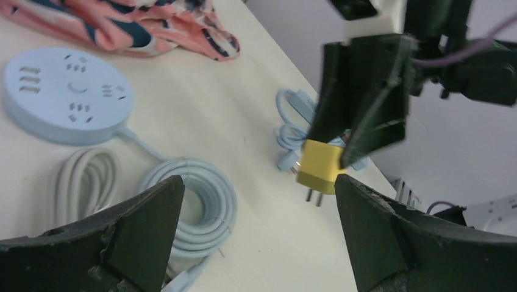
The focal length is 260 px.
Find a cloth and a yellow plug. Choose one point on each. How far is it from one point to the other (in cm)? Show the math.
Cloth: pixel (133, 27), depth ≈ 33.7 cm
Yellow plug: pixel (320, 170), depth ≈ 23.8 cm
Offset in the image plane ≈ 28.0 cm
Depth offset = 33.7 - 23.8 = 9.9 cm
Distance = √(offset in the image plane² + depth offset²) = √(28.0² + 9.9²) = 29.7 cm
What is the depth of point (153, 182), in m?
0.26
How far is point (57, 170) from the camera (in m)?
0.23
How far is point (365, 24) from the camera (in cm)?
25.2
